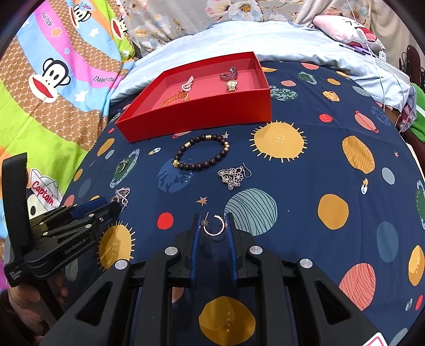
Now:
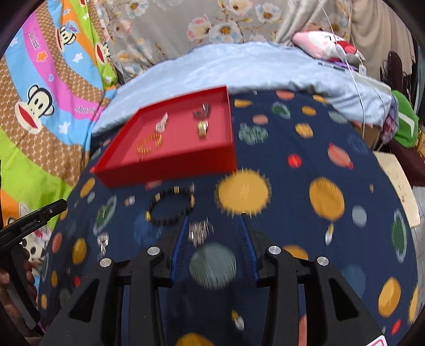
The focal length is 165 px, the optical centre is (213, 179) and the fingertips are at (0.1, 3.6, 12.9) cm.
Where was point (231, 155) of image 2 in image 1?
[267, 102]
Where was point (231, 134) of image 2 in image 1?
[267, 83]
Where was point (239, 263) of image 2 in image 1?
[279, 208]
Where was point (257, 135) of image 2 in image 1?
[287, 93]
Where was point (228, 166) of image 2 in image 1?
[262, 115]
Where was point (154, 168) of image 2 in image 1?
[183, 116]
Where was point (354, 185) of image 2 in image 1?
[381, 148]
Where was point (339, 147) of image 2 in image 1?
[365, 115]
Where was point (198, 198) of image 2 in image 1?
[232, 145]
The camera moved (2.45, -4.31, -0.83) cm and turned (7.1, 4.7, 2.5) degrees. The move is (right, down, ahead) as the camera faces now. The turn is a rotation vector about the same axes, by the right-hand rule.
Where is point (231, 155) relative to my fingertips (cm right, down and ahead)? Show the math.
Same point in image 1: (267, 102)
Lens distortion: too large to triangulate
Depth ≈ 20.1 cm
Right of the camera = (x - centre x) · depth / focal length = (231 - 213) · 20.1 / 165 = 2.2 cm
Down from the camera = (y - centre y) · depth / focal length = (155 - 179) · 20.1 / 165 = -2.9 cm
Offset = (right, down, depth) - fingertips = (2.2, -2.9, 20.1) - (0.1, 3.6, 12.9) = (2.1, -6.5, 7.2) cm
If I closed now, would that point be between the fingertips? no
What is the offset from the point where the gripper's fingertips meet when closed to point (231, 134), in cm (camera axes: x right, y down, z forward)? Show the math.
Same point in image 1: (267, 83)
Lens distortion: too large to triangulate
Depth ≈ 19.9 cm
Right of the camera ≈ 2.2 cm
Down from the camera ≈ -5.6 cm
Offset = (right, down, depth) - fingertips = (2.2, -5.6, 19.9) - (0.1, 3.6, 12.9) = (2.1, -9.2, 7.0) cm
If I closed now, would that point be between the fingertips? no
